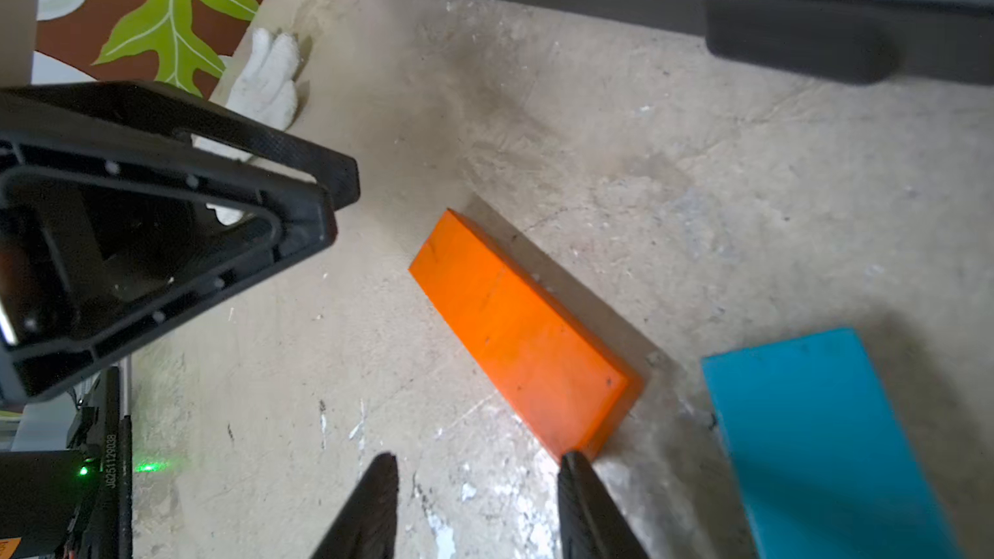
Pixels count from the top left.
fingertip-nearest of the sky blue bar near (x=858, y=548), the narrow orange rectangular bar near (x=571, y=388) = The narrow orange rectangular bar.
